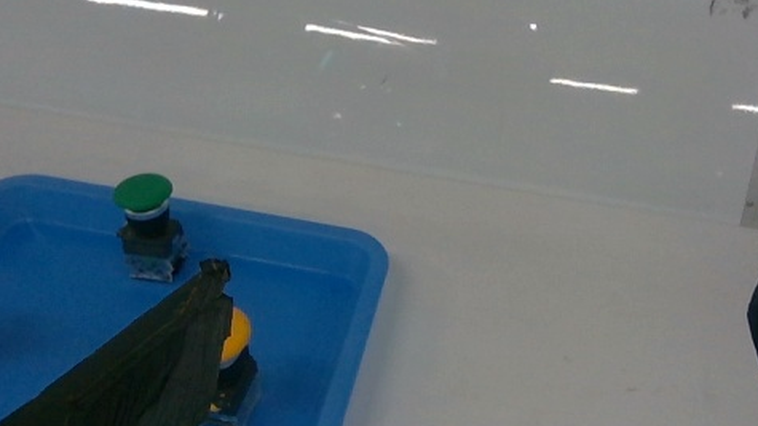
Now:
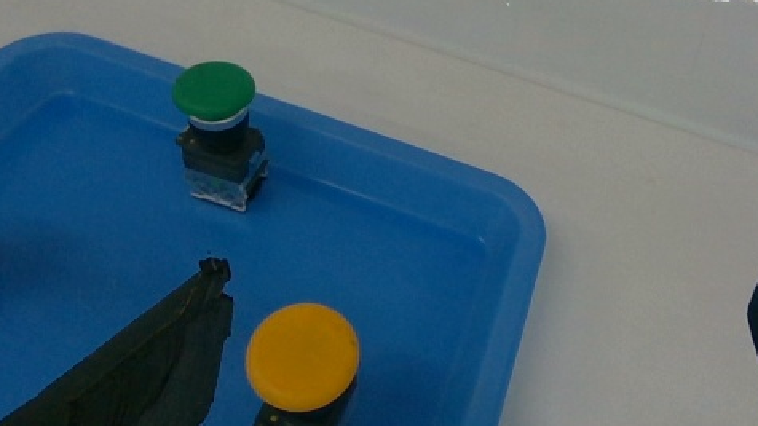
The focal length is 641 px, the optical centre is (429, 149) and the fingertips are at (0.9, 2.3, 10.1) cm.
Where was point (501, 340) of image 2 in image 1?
[356, 329]
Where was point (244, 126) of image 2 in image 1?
[167, 217]
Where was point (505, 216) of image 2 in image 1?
[360, 255]
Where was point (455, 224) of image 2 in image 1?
[327, 268]
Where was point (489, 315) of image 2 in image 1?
[349, 318]
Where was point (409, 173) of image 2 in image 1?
[290, 236]
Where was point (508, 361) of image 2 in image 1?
[361, 342]
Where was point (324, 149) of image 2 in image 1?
[227, 230]
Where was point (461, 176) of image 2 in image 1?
[328, 233]
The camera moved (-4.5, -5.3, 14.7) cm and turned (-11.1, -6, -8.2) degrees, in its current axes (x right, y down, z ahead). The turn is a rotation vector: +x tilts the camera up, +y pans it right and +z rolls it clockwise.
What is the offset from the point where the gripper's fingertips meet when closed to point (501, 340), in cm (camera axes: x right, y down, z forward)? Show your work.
In image 1: (356, 329)
Lens distortion: small
Without the rotation = (356, 329) rotated by (11.1, 6, 8.2) degrees = (410, 193)
Parallax in y = 193 - 340 = -147 px
Pixels from centre = 193 - 149 = 44 px
Depth = (focal length * move down - pixels from centre * move ahead) / parallax = (641 * (-5.3) - 44 * 14.7) / (-147) = (-3397.3 - 646.8) / (-147) = -4044.1 / (-147) = 27.5 cm
Right of the camera = (x - centre x) * depth / focal length = (501 - 429) * 27.5 / 641 = 3.1 cm
Down from the camera = (y - centre y) * depth / focal length = (340 - 149) * 27.5 / 641 = 8.2 cm
From the fingertips = (right, down, depth) - fingertips = (3.1, 8.2, 27.5) - (0.9, 2.3, 10.1) = (2.2, 5.9, 17.4) cm
If I closed now, would that point be between the fingertips? no
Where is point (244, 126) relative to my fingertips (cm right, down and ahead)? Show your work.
In image 1: (167, 217)
Lens distortion: small
Without the rotation = (167, 217) rotated by (11.1, 6, 8.2) degrees = (244, 60)
Parallax in y = 60 - 126 = -66 px
Pixels from centre = 60 - 149 = -89 px
Depth = (focal length * move down - pixels from centre * move ahead) / parallax = (641 * (-5.3) - (-89) * 14.7) / (-66) = (-3397.3 - (-1308.3)) / (-66) = -2089 / (-66) = 31.7 cm
Right of the camera = (x - centre x) * depth / focal length = (244 - 429) * 31.7 / 641 = -9.1 cm
Down from the camera = (y - centre y) * depth / focal length = (126 - 149) * 31.7 / 641 = -1.1 cm
From the fingertips = (right, down, depth) - fingertips = (-9.1, -1.1, 31.7) - (0.9, 2.3, 10.1) = (-10.0, -3.4, 21.6) cm
If I closed now, would that point be between the fingertips? no
